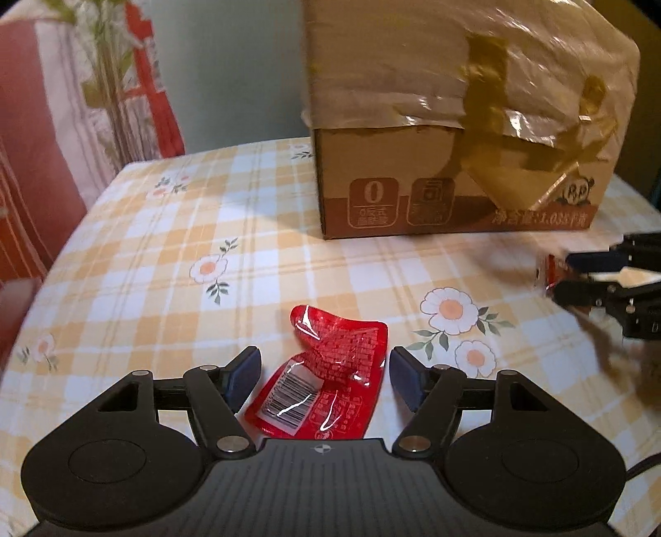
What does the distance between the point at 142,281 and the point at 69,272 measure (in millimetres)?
114

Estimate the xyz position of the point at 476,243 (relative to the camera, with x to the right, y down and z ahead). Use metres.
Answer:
(0.128, -0.030, 0.234)

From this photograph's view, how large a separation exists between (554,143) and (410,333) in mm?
185

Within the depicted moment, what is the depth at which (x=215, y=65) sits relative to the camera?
883mm

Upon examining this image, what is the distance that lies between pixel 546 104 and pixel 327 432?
0.832ft

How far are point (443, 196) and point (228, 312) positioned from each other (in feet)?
0.577

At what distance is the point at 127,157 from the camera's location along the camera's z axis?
465 millimetres

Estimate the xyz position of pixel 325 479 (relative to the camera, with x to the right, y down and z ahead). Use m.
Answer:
(0.000, 0.038, 0.050)

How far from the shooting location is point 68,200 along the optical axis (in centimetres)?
31.6

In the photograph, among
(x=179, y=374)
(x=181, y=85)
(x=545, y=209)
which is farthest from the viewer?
(x=181, y=85)

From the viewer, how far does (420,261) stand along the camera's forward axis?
0.729ft

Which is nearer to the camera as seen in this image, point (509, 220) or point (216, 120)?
point (509, 220)

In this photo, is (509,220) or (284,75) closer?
(509,220)

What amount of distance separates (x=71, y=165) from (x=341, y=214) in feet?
1.348

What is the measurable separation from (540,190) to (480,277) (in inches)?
3.12

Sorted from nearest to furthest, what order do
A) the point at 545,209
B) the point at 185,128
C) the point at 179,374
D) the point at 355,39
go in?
the point at 355,39
the point at 179,374
the point at 545,209
the point at 185,128

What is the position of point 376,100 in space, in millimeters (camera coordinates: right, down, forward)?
(32, -109, 162)

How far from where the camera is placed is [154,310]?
200 mm

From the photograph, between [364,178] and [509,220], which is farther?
[509,220]

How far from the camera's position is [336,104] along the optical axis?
0.537 ft

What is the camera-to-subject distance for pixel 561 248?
0.226m

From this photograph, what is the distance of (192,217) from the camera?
28.1 cm

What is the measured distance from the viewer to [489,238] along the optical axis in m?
0.238
